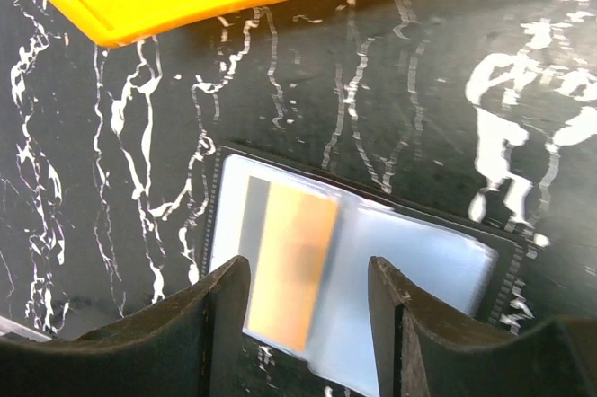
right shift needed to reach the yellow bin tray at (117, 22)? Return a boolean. false
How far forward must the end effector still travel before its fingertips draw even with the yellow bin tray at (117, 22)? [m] approx. 0.105 m
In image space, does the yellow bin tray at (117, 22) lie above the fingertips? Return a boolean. true
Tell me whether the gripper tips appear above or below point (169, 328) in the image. above
